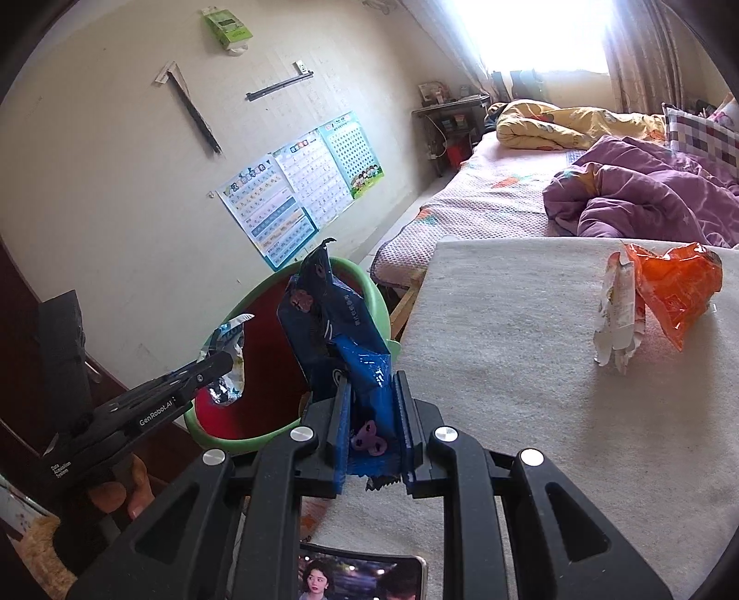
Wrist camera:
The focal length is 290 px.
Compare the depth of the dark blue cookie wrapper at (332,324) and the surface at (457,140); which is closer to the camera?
The dark blue cookie wrapper at (332,324)

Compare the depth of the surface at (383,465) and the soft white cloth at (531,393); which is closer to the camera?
The surface at (383,465)

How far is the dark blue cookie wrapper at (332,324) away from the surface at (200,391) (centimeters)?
~23.4 centimeters

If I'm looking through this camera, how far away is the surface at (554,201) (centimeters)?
~73.7 centimeters

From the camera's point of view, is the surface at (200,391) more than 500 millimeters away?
No

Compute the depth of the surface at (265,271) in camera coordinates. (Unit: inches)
~57.9 inches

